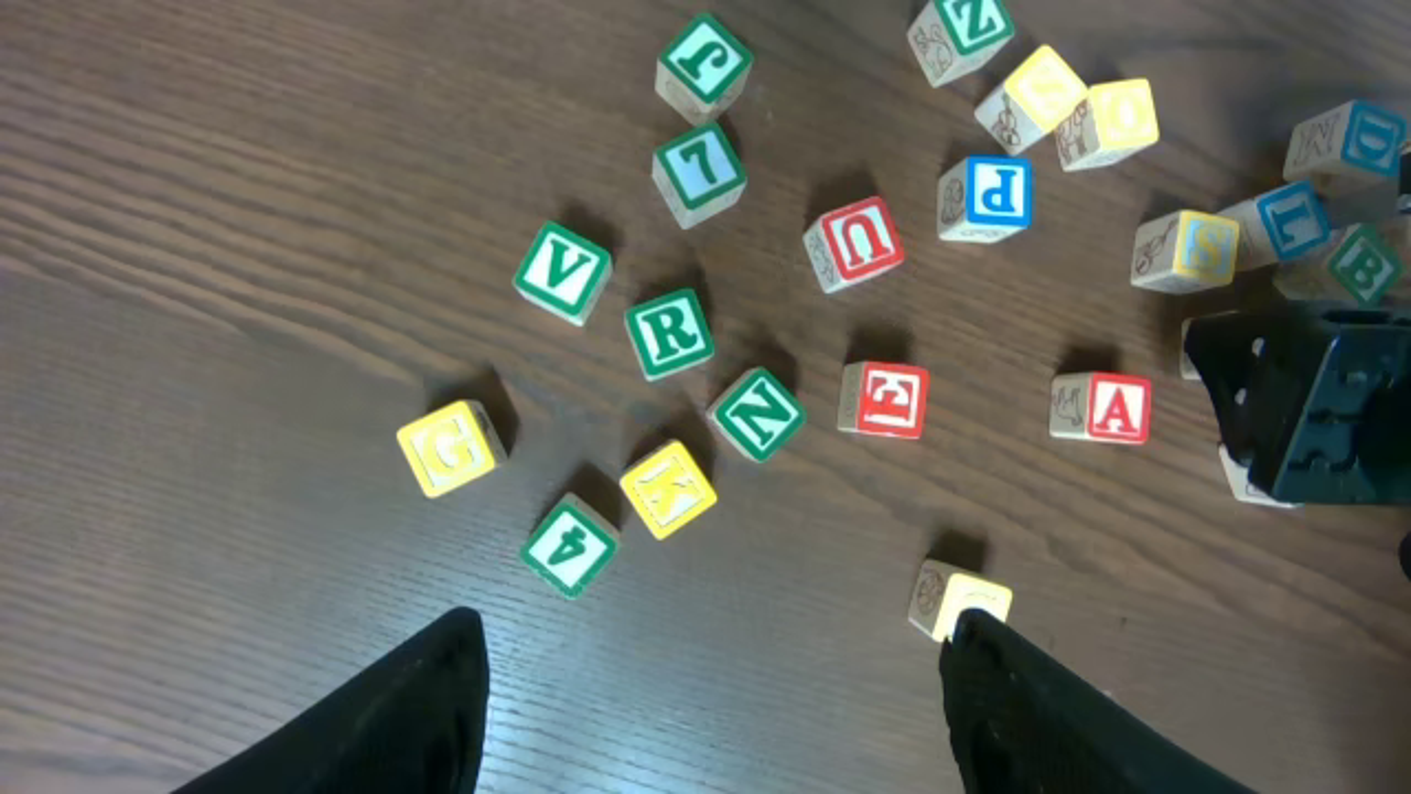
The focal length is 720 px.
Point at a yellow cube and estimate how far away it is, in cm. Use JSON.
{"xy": [453, 451], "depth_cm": 28.4}
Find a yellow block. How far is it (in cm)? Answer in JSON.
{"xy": [1046, 87], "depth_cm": 31.5}
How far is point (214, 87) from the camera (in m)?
0.306
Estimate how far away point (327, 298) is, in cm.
30.9
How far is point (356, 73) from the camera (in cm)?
31.3
